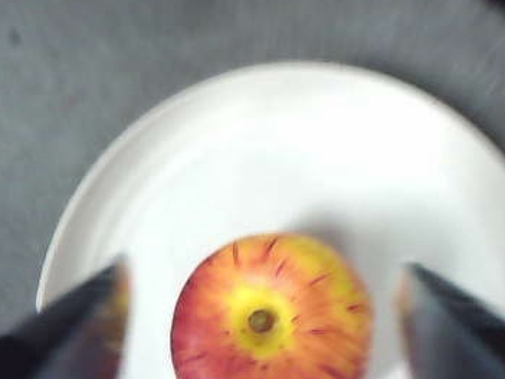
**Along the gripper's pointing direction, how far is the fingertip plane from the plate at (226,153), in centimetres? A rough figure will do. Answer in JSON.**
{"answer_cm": 15}

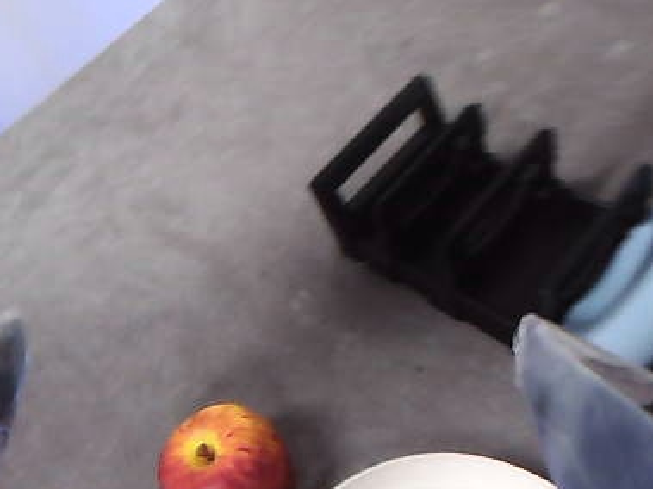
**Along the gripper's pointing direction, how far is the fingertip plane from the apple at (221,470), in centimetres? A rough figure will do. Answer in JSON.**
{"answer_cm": 22}

